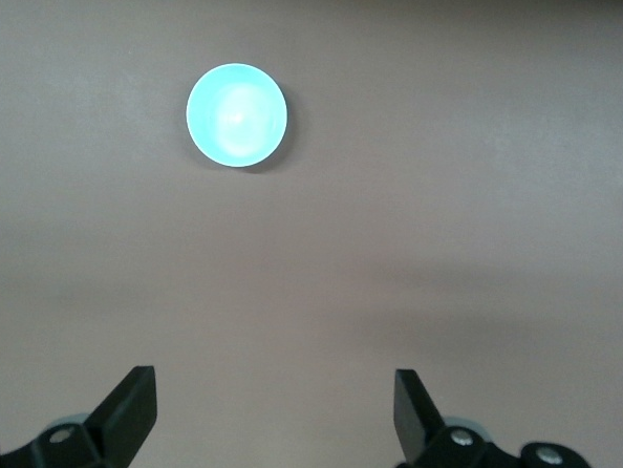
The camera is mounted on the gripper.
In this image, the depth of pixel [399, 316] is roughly 56.8 centimetres.
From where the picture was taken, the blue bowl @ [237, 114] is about 51.5 centimetres away.
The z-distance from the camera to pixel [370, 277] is 55.9 centimetres.
